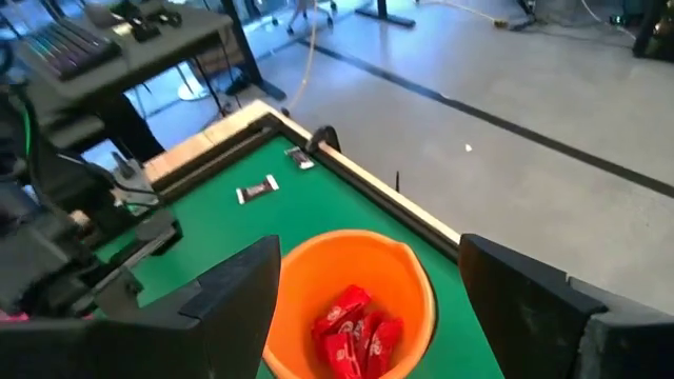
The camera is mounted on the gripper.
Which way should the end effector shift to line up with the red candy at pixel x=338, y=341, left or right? left
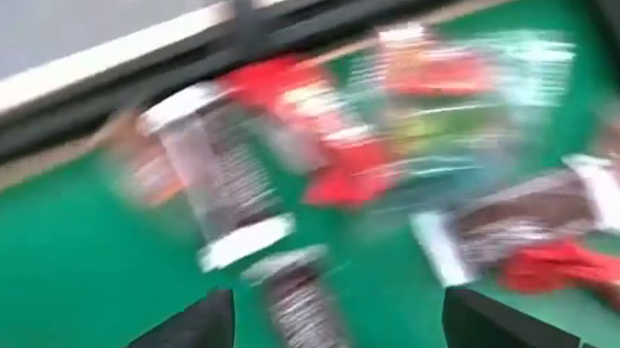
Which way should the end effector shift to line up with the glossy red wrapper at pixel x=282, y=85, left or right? left
